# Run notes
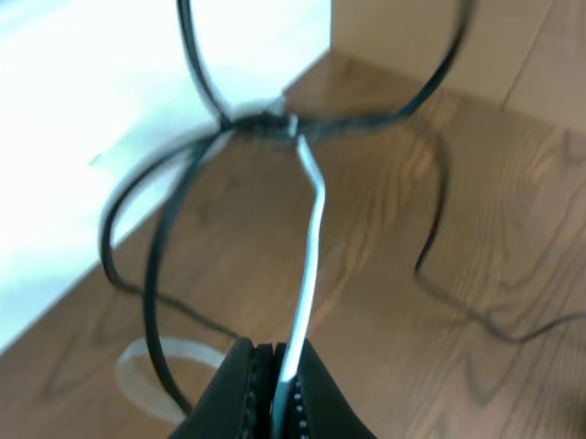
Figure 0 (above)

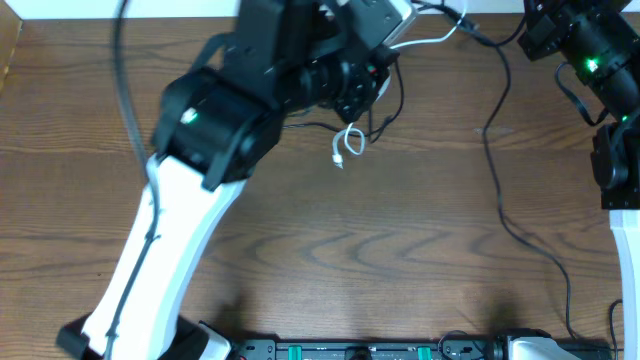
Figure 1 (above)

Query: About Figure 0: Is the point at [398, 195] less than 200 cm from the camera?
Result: yes
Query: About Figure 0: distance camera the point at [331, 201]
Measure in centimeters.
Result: about 68.9 cm
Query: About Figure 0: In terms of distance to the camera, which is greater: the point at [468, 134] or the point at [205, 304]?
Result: the point at [468, 134]
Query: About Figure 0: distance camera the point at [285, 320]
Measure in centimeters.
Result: about 56.6 cm
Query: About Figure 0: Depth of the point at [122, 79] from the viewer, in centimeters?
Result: about 51.4 cm
